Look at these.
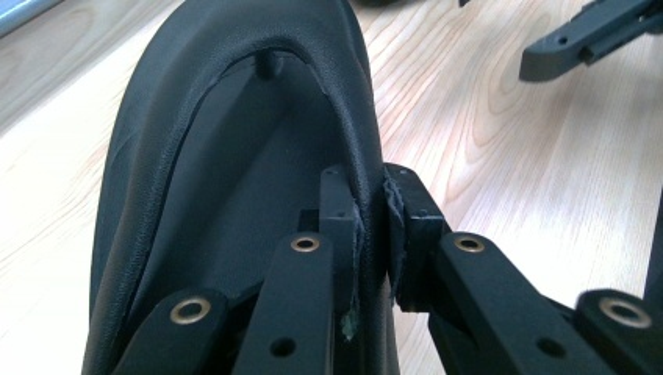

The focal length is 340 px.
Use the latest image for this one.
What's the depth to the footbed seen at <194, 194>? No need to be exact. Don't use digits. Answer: One hundred twenty-one millimetres.
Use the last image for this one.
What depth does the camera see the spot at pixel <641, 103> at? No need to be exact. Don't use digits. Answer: Two hundred fifty-six millimetres.
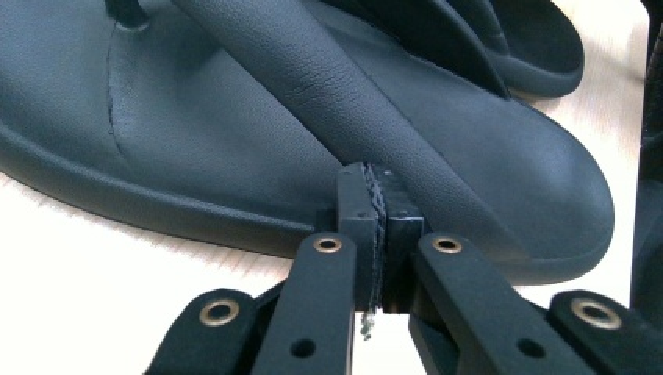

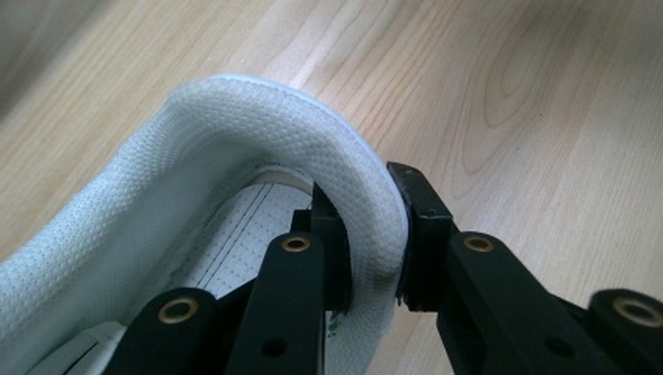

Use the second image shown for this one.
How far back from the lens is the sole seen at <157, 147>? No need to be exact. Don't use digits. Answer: One hundred three millimetres.
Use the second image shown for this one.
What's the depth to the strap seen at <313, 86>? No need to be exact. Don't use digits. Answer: Ninety millimetres.
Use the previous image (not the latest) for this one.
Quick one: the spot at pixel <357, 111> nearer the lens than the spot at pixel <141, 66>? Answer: Yes.
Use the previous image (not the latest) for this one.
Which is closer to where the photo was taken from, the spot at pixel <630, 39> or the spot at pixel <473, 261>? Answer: The spot at pixel <473, 261>.
